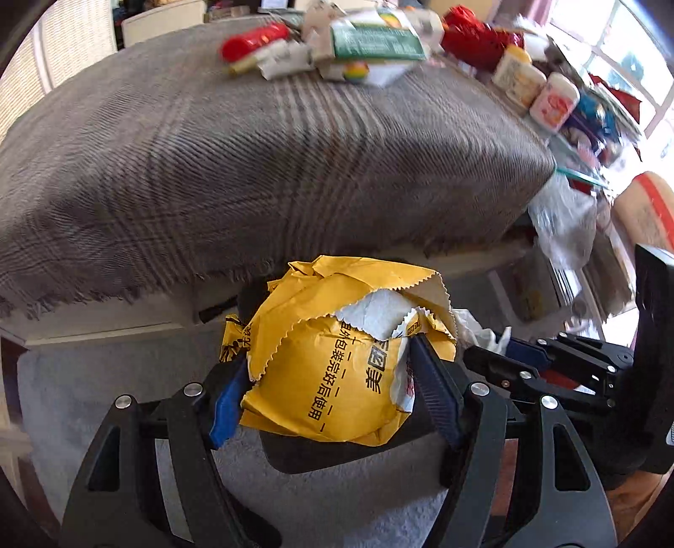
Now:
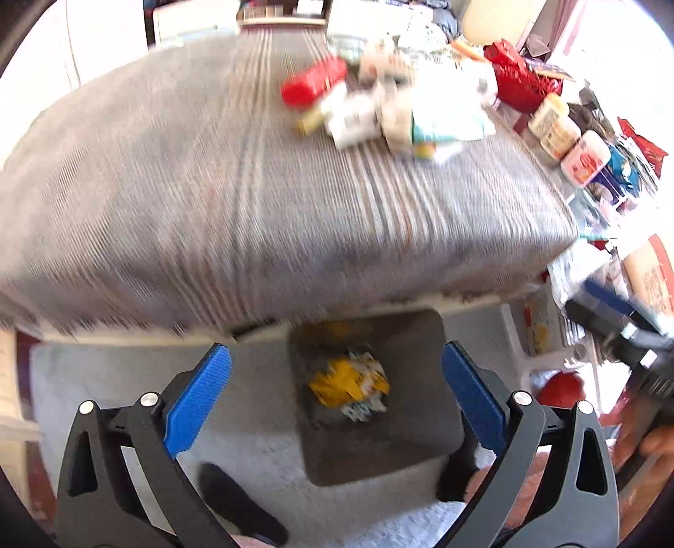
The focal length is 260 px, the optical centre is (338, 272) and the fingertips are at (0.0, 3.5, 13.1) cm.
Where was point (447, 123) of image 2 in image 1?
[375, 39]
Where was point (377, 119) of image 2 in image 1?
[311, 57]
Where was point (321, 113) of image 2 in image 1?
[256, 59]
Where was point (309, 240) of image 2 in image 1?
[220, 143]
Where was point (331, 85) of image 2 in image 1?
[270, 41]
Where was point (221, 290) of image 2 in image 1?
[146, 219]
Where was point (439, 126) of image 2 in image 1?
[366, 40]
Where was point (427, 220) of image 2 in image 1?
[357, 121]
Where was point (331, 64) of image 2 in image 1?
[271, 27]
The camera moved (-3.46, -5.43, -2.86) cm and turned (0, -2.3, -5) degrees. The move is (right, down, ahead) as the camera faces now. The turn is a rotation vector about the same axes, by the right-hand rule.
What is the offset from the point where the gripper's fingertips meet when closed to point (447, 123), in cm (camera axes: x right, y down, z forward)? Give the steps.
In image 1: (375, 39)
Lens distortion: too large to triangulate
Depth by eye: about 16.2 cm
Right of the camera: about 8.4 cm
Down from the camera: about -11.3 cm
Offset = (right, down, depth) - fingertips = (8.4, -11.3, 16.2) - (0.0, 3.5, 13.1) = (8.4, -14.8, 3.1) cm
Between the fingers? no
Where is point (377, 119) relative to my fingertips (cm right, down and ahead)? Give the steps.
In image 1: (311, 57)
Lens distortion: too large to triangulate
Depth by eye: about 19.2 cm
Right of the camera: about 3.4 cm
Down from the camera: about -13.0 cm
Offset = (right, down, depth) - fingertips = (3.4, -13.0, 19.2) - (0.0, 3.5, 13.1) = (3.4, -16.5, 6.1) cm
Between the fingers? no
